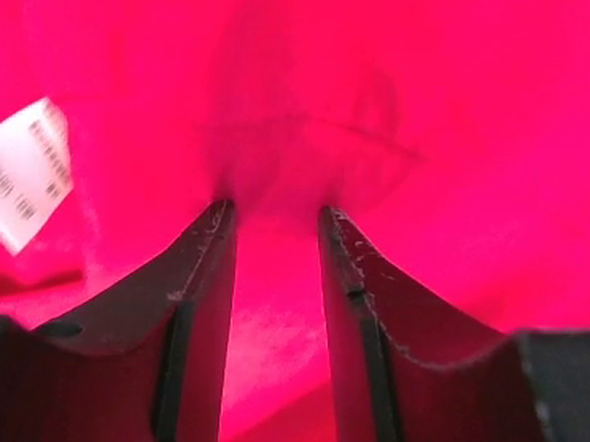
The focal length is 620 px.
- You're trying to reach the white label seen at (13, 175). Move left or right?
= left
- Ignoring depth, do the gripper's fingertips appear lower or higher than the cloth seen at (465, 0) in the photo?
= lower
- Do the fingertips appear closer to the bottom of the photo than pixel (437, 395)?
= no
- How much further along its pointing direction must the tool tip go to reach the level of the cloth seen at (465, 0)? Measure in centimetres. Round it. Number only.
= 3
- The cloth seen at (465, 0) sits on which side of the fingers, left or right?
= right
